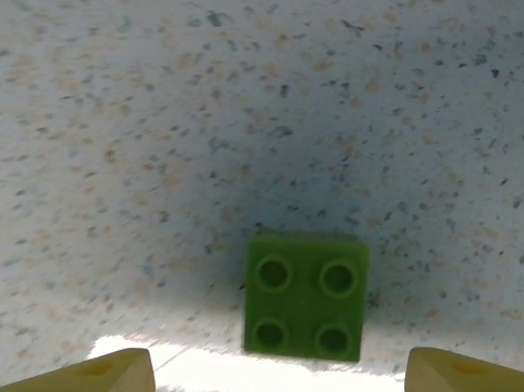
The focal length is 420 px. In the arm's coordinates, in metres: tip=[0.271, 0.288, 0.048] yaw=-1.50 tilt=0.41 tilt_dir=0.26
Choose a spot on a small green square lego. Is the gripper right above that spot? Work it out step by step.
Small green square lego: at (307, 294)
Where the gripper would land: (283, 342)
Offset right in the image: about 0.006 m
Offset up in the image: about 0.013 m
Image right, in the arm's axes = (cos(yaw), sin(yaw)) = (cos(-1.50), sin(-1.50)) = (0.071, -0.997)
Image up, in the arm's axes = (-sin(yaw), cos(yaw)) = (0.997, 0.071)
Move = offset right * image right + offset up * image up = 0.006 * (0.071, -0.997) + 0.013 * (0.997, 0.071) = (0.013, -0.005) m
Target = tip + move = (0.271, 0.288) + (0.013, -0.005) = (0.284, 0.283) m
Distance to move = sqrt(0.013^2 + (-0.005)^2) = 0.014 m
Lined up (within 0.02 m)? 0.014 < 0.02, so yes
